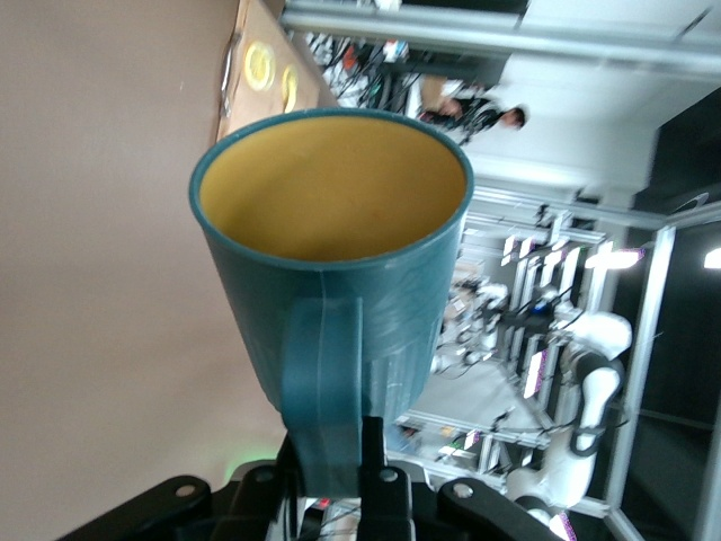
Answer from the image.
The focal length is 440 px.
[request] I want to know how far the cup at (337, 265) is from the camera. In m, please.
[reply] ~0.099 m.
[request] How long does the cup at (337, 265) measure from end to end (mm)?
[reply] ~107 mm.
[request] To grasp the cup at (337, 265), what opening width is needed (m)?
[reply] ~0.067 m.
